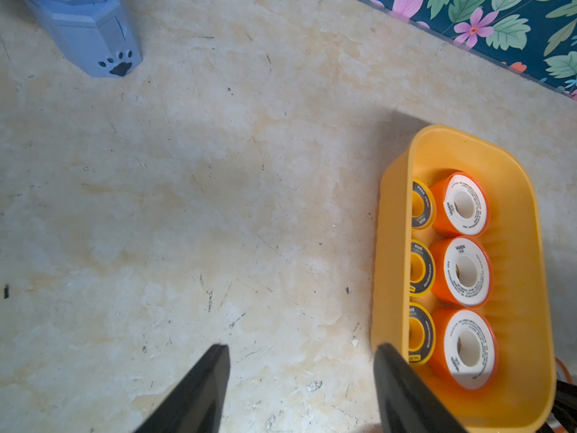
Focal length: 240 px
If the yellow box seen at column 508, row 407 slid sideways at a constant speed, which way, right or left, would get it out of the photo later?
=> Left
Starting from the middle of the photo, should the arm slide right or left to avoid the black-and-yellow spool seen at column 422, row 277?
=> Left
